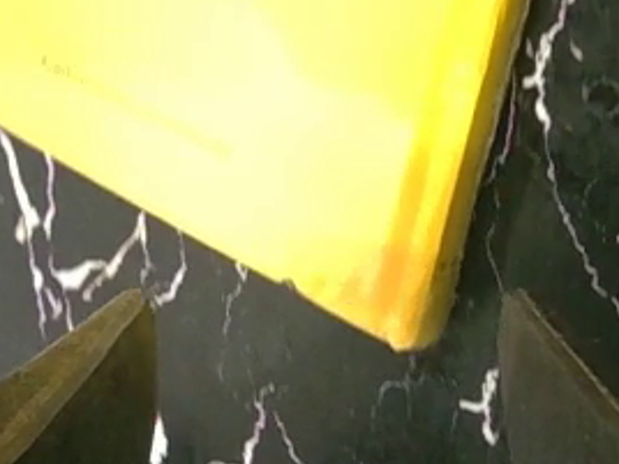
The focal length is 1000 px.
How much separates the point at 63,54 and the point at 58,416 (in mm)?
141

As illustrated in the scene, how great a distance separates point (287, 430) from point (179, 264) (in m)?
0.05

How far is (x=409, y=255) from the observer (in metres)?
0.18

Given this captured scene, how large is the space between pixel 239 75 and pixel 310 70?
1.8 centimetres

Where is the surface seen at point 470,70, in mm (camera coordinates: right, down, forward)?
(26, -27, 163)

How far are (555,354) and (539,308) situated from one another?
2.0 centimetres

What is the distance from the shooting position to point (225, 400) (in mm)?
244

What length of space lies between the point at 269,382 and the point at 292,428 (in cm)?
1.2

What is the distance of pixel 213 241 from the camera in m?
0.21

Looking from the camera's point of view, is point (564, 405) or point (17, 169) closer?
point (564, 405)

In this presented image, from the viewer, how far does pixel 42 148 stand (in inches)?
9.33

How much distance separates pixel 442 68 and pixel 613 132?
3.1 cm

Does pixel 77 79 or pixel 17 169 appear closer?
pixel 77 79

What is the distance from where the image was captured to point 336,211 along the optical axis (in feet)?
0.62

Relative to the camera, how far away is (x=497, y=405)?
196 millimetres

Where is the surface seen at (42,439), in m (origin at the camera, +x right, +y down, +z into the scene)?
(-0.024, 0.019, 0.093)

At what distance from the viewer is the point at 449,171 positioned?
0.17m

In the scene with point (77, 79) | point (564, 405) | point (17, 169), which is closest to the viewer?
point (564, 405)

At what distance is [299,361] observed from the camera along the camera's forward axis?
225mm

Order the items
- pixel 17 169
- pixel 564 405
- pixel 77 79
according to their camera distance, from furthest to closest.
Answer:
pixel 17 169 > pixel 77 79 > pixel 564 405

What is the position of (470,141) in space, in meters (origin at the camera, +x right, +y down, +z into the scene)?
(0.027, -0.015, 0.168)

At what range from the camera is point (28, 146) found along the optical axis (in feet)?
0.86
